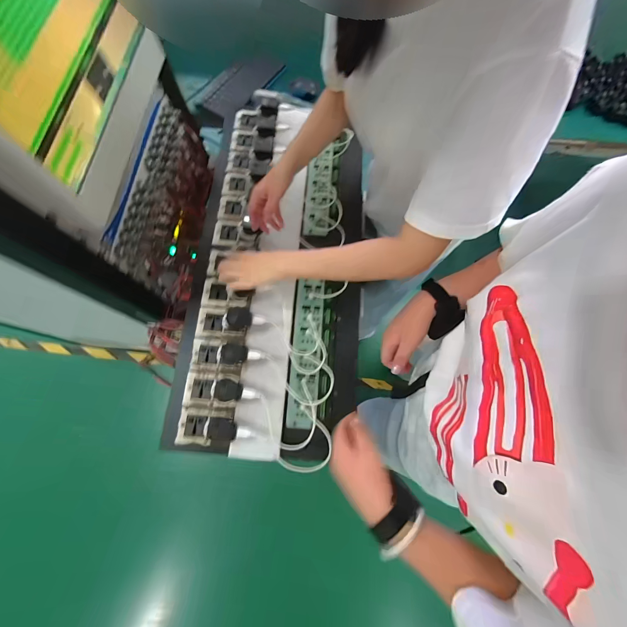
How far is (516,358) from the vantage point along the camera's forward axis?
0.25 m

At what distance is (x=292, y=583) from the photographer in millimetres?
1439

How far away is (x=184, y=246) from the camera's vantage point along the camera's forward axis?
759 millimetres

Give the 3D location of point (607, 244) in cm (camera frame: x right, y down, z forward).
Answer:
(22.8, -5.4, 21.8)

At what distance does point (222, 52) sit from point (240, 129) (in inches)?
8.98

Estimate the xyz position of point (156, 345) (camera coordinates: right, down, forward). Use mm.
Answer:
(-363, 73, 649)

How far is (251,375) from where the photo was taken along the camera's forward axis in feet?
1.84

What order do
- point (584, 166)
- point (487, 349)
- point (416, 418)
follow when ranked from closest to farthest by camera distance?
point (487, 349) < point (416, 418) < point (584, 166)

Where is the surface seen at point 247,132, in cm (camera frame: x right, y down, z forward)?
(-17.9, -49.3, 76.8)

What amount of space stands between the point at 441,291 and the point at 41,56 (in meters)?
0.78

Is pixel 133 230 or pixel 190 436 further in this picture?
pixel 133 230

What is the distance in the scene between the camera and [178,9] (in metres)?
0.65

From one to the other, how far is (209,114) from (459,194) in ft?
2.82

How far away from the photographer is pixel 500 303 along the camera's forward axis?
28.3 cm

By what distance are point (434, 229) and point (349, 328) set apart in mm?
581

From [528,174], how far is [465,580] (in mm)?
462

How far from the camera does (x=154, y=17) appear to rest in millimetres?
683

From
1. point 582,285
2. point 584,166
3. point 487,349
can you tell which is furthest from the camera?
point 584,166

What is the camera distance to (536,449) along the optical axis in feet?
0.69

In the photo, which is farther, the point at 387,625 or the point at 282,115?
the point at 387,625

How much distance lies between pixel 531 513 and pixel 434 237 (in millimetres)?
293

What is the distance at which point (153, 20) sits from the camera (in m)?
0.69

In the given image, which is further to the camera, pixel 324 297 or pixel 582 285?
pixel 324 297
